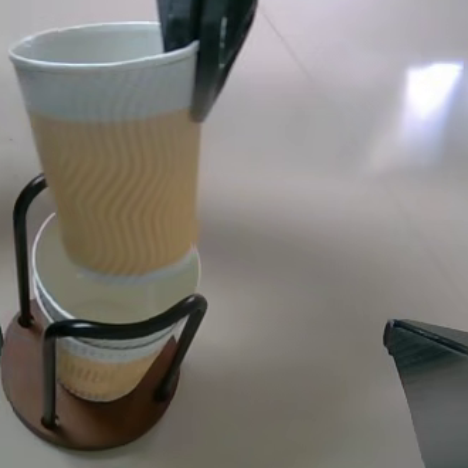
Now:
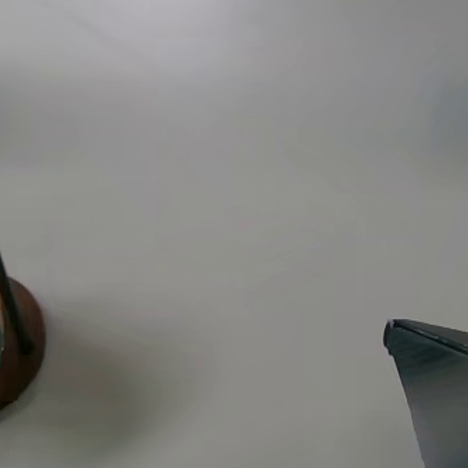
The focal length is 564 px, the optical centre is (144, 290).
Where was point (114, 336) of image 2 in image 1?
[238, 406]
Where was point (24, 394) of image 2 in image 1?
[150, 437]
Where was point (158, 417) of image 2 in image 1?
out of view
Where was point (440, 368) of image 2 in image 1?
on the gripper
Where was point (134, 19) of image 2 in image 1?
[323, 37]
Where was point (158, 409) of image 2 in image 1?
out of view
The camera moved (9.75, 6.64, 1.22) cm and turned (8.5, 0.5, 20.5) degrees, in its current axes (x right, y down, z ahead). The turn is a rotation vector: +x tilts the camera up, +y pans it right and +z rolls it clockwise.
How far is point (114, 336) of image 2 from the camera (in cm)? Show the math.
In image 1: (238, 406)
Lens distortion: small
Corrected for the turn = (238, 406) rotated by (-8.5, -0.5, -20.5) degrees = (288, 453)
Parallax in x = 288 - 114 = 174 px
Pixels from centre = 288 - 144 = 144 px
Depth = (focal length * move right - pixels from centre * move ahead) / parallax = (564 * 9.75 - 144 * 1.22) / 174 = (5499 - 175.68) / 174 = 5323.32 / 174 = 30.6 cm
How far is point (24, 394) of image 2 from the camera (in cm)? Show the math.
In image 1: (150, 437)
Lens distortion: small
Corrected for the turn = (150, 437) rotated by (-8.5, -0.5, -20.5) degrees = (214, 517)
Parallax in x = 214 - 24 = 190 px
Pixels from centre = 214 - 144 = 70 px
Depth = (focal length * move right - pixels from centre * move ahead) / parallax = (564 * 9.75 - 70 * 1.22) / 190 = (5499 - 85.4) / 190 = 5413.6 / 190 = 28.5 cm
